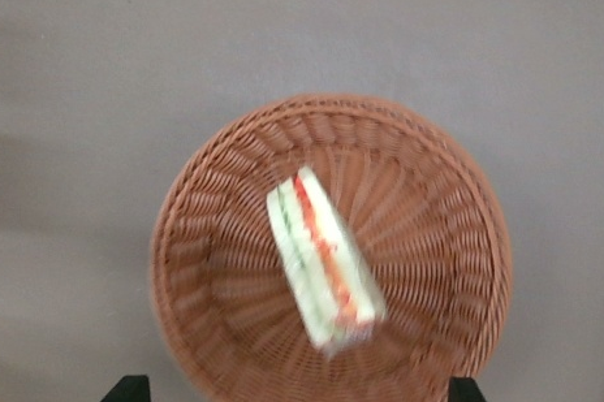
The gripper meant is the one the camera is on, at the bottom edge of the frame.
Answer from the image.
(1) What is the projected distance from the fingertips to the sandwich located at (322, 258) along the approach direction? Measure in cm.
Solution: That'd be 20.3cm.
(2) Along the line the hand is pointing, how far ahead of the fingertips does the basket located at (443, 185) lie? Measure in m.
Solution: 0.271m from the fingertips.
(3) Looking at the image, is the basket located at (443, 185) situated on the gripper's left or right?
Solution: It's right for the basket located at (443, 185).
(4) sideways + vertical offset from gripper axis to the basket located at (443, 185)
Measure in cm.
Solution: Move the gripper 10.0cm to the right and 3.9cm up.
